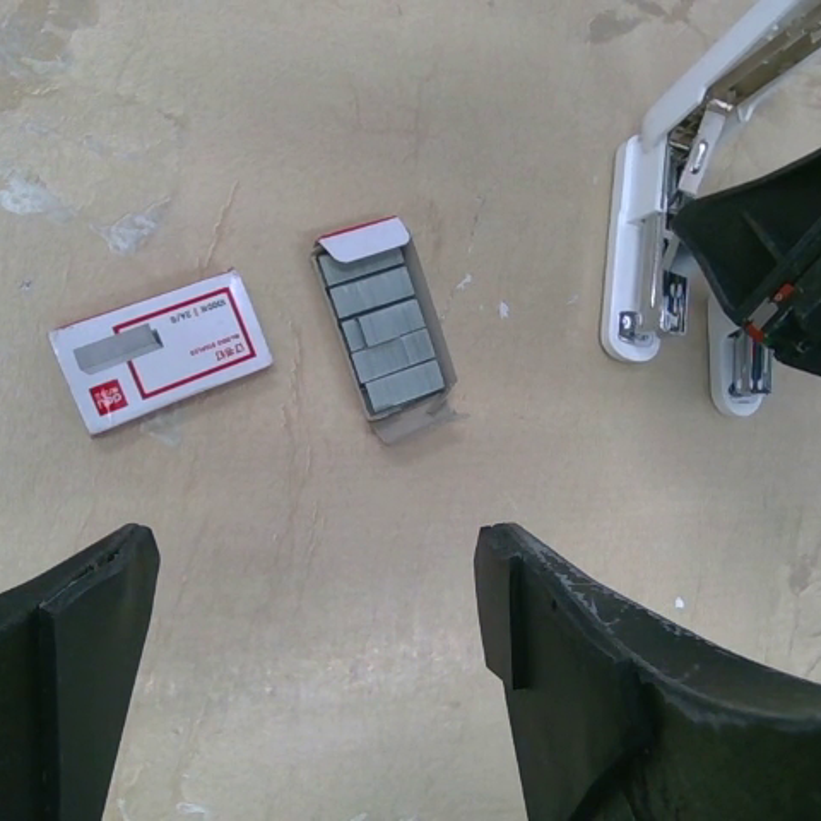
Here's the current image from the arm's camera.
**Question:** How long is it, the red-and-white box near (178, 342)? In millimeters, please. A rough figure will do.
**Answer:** 67mm.

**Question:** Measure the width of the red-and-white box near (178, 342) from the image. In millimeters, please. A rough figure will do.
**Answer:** 36mm.

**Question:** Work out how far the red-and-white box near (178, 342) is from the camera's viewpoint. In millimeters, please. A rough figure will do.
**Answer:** 255mm.

